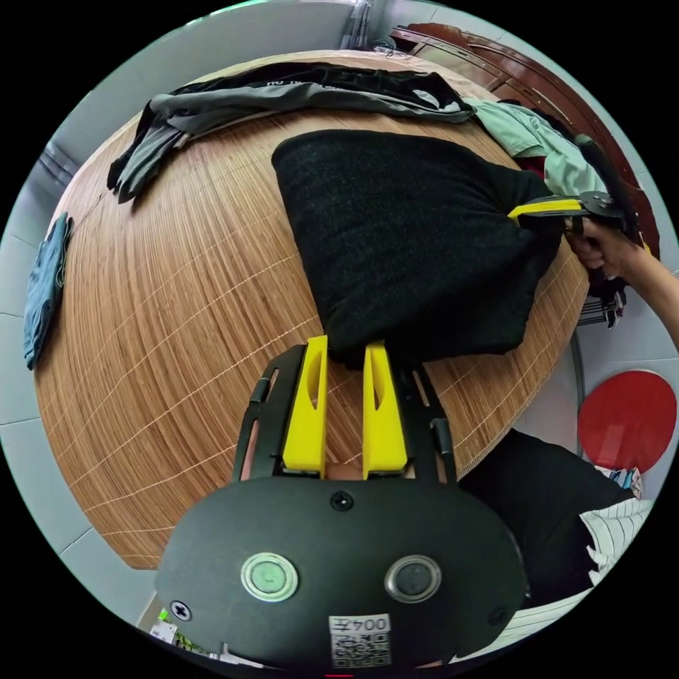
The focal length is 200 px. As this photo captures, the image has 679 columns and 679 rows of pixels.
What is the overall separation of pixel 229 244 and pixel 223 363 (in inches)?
5.60

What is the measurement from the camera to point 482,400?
0.220 meters

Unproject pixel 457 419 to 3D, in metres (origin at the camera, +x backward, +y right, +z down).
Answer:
(-0.214, 0.146, 0.092)

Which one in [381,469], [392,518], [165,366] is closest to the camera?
[392,518]

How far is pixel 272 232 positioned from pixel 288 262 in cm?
4.8

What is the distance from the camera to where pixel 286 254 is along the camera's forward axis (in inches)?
8.13

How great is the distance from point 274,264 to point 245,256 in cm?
3.9

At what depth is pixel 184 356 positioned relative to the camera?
190mm

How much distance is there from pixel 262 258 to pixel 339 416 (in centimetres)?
19.4

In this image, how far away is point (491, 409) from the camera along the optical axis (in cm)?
22.1

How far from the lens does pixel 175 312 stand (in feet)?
0.626

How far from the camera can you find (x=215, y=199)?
202 millimetres

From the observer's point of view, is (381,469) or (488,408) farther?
(488,408)

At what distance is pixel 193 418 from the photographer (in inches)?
7.32

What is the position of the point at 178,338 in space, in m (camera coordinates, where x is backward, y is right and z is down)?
(-0.190, -0.192, -0.008)

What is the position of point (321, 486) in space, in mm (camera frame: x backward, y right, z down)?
(-49, -6, 41)

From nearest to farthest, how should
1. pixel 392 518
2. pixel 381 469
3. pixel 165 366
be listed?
pixel 392 518 → pixel 381 469 → pixel 165 366

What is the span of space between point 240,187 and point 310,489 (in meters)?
0.333

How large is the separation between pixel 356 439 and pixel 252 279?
208 millimetres

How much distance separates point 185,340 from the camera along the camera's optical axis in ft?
0.625

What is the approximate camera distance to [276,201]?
210 mm

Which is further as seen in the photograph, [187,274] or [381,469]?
[187,274]
